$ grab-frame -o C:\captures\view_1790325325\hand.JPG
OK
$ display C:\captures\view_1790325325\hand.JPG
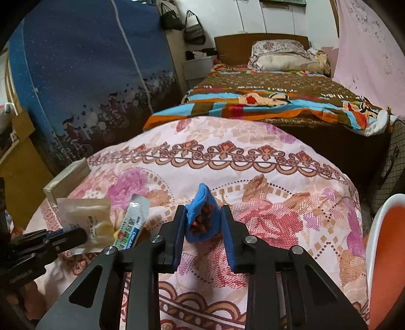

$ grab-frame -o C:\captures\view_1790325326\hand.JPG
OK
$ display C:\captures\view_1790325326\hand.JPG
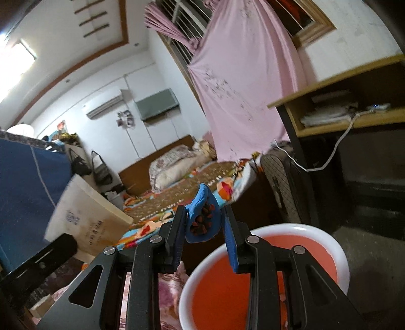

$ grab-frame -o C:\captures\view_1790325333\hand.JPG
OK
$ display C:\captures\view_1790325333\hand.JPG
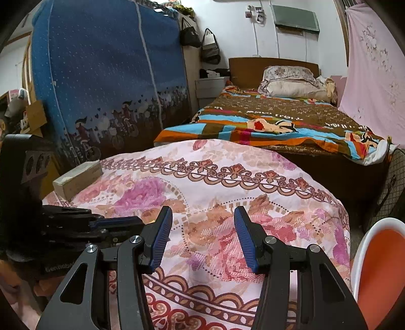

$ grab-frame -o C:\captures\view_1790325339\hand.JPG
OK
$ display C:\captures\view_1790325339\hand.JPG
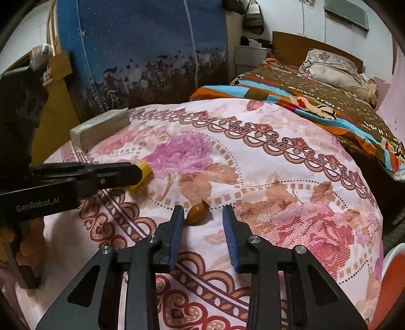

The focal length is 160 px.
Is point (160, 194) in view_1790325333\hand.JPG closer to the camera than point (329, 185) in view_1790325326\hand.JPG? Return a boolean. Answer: true
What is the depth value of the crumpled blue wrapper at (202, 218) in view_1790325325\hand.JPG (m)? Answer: 0.108
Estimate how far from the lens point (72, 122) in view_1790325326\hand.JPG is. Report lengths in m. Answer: 2.140
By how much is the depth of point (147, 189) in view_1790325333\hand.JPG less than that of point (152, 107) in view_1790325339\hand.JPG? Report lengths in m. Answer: 0.119
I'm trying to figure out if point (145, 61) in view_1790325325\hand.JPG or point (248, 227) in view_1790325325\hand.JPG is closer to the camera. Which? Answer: point (248, 227) in view_1790325325\hand.JPG
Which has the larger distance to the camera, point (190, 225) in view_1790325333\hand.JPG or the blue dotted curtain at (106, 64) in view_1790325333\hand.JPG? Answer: blue dotted curtain at (106, 64) in view_1790325333\hand.JPG
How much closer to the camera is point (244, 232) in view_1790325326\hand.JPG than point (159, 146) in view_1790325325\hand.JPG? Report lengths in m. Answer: 0.136
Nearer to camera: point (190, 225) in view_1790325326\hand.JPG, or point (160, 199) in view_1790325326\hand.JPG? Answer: point (190, 225) in view_1790325326\hand.JPG
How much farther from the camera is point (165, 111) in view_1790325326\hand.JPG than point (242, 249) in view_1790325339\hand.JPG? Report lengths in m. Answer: 2.546
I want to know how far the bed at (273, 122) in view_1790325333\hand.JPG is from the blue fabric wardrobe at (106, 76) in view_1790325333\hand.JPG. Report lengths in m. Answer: 1.008
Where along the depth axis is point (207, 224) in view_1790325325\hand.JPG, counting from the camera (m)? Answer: 0.109
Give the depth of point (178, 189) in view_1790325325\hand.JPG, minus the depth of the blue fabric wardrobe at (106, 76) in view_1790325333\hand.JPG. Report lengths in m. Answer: -0.519
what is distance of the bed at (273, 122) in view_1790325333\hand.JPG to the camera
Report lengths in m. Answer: 0.759
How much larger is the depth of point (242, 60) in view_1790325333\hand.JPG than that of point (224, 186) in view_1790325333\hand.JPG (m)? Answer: 1.653
